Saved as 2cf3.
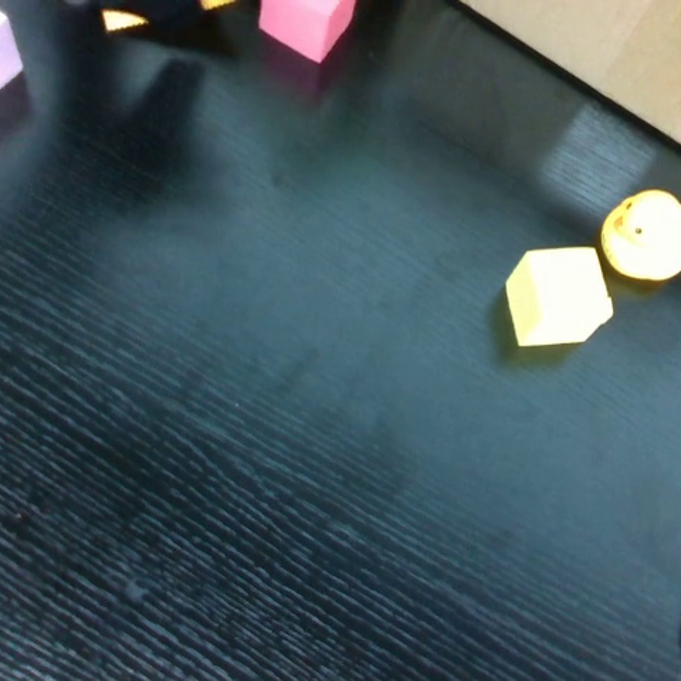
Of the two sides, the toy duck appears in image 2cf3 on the right.
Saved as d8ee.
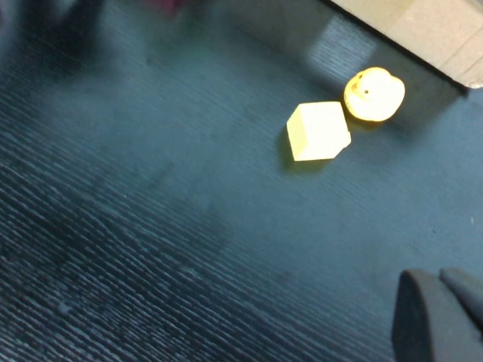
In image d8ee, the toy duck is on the right.
